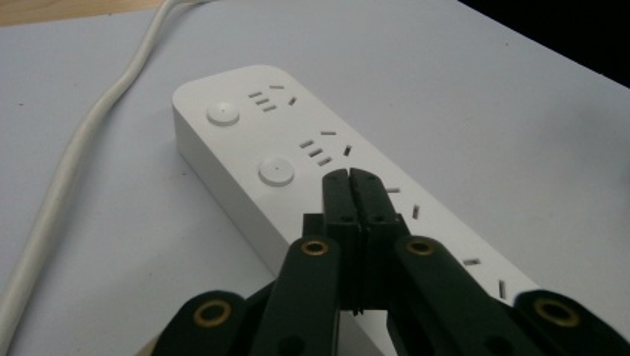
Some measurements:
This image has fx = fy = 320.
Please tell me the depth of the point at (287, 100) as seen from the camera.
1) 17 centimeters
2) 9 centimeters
1
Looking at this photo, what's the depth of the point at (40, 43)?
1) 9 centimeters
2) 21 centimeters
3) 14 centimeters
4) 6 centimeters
2
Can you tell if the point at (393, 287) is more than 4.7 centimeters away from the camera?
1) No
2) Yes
2
